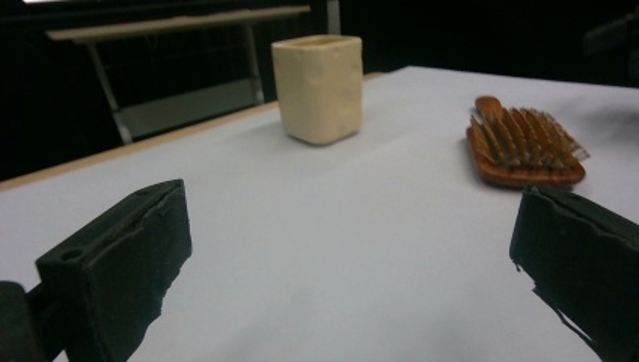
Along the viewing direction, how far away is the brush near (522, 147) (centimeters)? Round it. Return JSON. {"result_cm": 28}
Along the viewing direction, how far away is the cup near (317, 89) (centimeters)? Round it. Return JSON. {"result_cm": 35}
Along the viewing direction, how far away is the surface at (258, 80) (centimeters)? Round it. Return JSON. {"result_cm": 184}
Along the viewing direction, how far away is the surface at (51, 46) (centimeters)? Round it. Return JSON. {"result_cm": 126}
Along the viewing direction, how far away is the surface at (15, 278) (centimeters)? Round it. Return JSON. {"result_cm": 23}
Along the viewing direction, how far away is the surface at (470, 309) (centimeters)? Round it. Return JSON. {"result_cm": 18}
